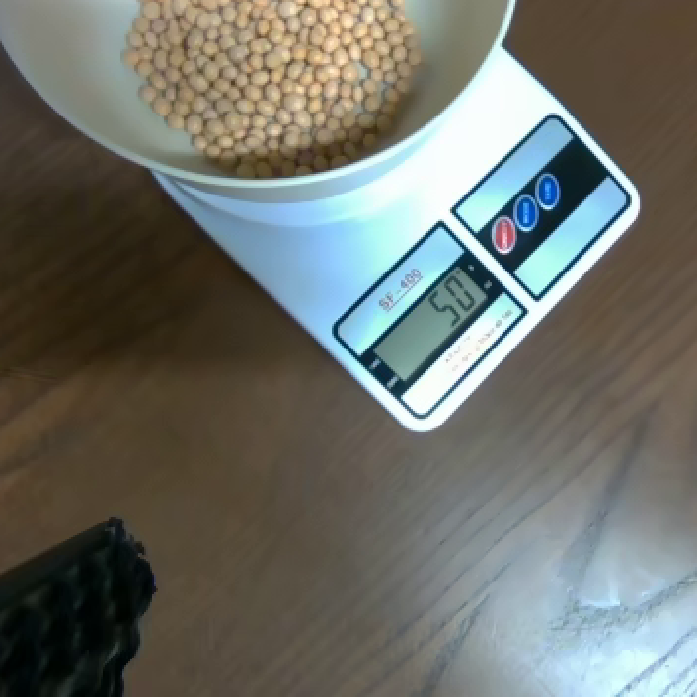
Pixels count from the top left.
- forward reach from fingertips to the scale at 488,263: 19.6 centimetres.
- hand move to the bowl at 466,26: 1.0 centimetres right, then 7.3 centimetres up, then 19.1 centimetres forward.
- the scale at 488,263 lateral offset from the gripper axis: 2.1 centimetres right.
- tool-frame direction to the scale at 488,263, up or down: Down.
